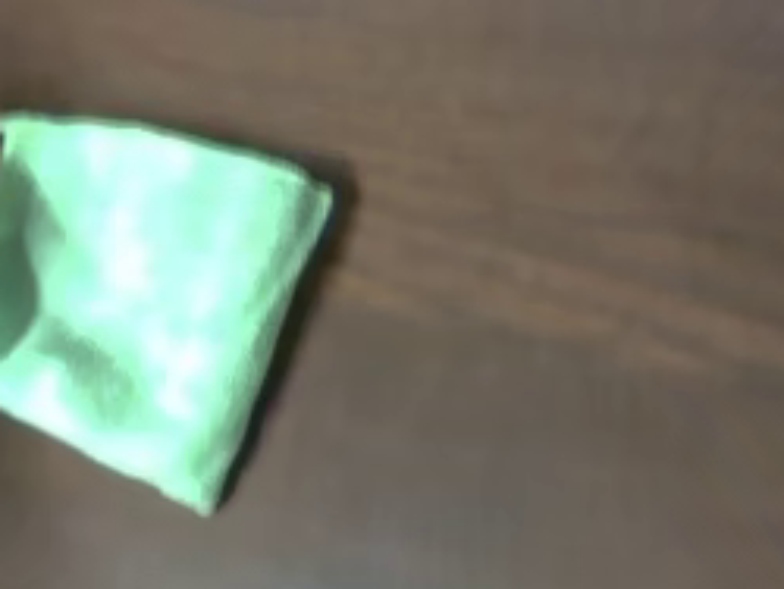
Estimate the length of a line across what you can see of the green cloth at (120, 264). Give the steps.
Real size ~ 12.9 cm
Edges: (56, 434), (171, 132)
Size in pixels = sqrt((171 - 56)**2 + (434 - 132)**2) = 323 px
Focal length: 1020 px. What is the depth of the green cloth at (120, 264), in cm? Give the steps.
Depth = focal length * real size / size in pixels = 1020 * 12.9 / 323 = 40.7 cm
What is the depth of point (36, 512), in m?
0.42
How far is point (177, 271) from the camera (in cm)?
40.0
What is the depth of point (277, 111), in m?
0.46
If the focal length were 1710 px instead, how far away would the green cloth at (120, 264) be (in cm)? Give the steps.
Depth = focal length * real size / size in pixels = 1710 * 12.9 / 323 = 68.3 cm
